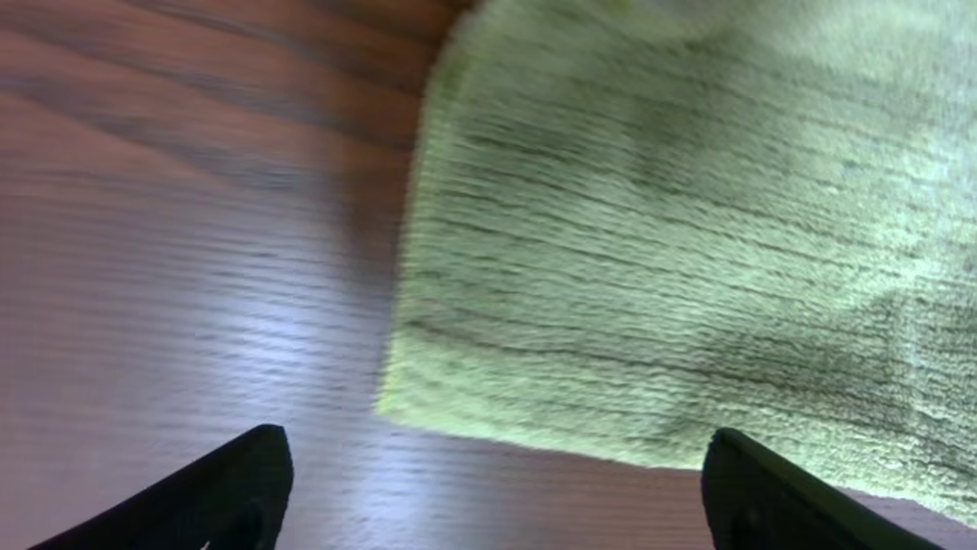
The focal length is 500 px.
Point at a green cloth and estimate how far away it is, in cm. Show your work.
Pixel: (690, 266)
Edge pixels: (677, 40), (677, 466)
Size in the image = 466 - 40 = 426 px
Actual size ~ 14.0 cm
Depth = focal length * actual size / size in the image = 500 * 14.0 / 426 = 16.4 cm
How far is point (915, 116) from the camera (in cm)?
15.3
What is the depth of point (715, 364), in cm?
16.8
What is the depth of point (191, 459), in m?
0.152
